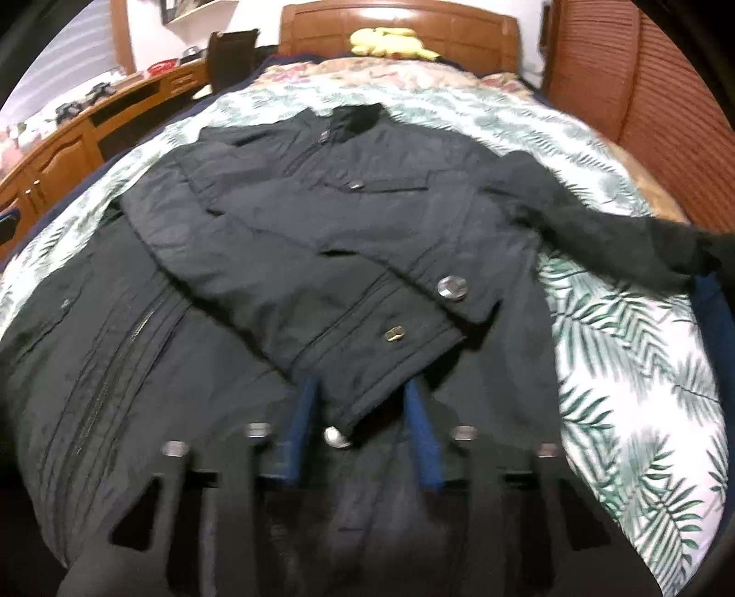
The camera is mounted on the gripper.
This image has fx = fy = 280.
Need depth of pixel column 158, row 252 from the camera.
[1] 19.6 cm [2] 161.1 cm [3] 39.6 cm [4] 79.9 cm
1
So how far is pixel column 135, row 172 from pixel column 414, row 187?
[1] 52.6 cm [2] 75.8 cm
1
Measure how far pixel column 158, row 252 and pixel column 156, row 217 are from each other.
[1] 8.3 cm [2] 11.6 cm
1
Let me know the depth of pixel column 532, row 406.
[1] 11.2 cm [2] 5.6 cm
1
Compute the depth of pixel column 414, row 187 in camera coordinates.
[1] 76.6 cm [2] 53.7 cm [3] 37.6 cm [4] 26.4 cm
4
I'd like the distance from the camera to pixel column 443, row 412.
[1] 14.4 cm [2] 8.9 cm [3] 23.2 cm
2
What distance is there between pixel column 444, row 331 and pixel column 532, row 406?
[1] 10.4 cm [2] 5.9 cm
2
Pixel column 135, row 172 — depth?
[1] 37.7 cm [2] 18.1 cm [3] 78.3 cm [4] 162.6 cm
1
